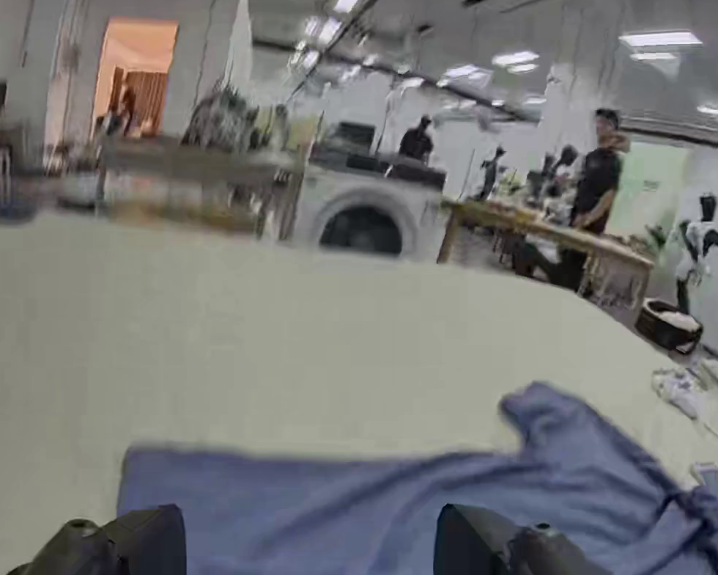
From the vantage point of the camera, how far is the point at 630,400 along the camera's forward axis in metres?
0.680

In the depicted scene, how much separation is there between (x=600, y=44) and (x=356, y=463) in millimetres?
8115

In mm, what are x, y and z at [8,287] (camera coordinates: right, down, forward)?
(-536, -12, 490)

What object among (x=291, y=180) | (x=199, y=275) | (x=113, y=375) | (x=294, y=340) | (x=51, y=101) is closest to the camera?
(x=113, y=375)

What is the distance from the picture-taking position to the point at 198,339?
529 mm

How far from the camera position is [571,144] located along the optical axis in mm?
6288

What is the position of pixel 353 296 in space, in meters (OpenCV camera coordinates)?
(-0.011, 0.018, 0.837)

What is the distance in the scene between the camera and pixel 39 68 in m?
4.061

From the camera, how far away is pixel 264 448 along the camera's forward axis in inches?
14.66

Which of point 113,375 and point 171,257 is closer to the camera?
point 113,375

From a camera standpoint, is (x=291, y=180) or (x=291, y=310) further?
(x=291, y=180)

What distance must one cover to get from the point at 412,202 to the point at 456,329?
1.001m

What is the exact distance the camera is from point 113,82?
16.738 ft

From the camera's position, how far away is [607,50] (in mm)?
5786

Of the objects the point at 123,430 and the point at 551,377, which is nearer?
the point at 123,430

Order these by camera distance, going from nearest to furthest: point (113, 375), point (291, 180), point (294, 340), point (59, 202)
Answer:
point (113, 375) < point (294, 340) < point (291, 180) < point (59, 202)

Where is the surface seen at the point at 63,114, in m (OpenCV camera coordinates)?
(-4.184, -2.650, 4.731)

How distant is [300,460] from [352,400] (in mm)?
134

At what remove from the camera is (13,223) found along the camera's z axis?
746 mm

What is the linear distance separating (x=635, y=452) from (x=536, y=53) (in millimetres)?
8467

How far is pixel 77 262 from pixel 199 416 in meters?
0.476

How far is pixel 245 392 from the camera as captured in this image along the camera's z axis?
44.9 centimetres

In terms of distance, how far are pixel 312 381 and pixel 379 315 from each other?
294 mm
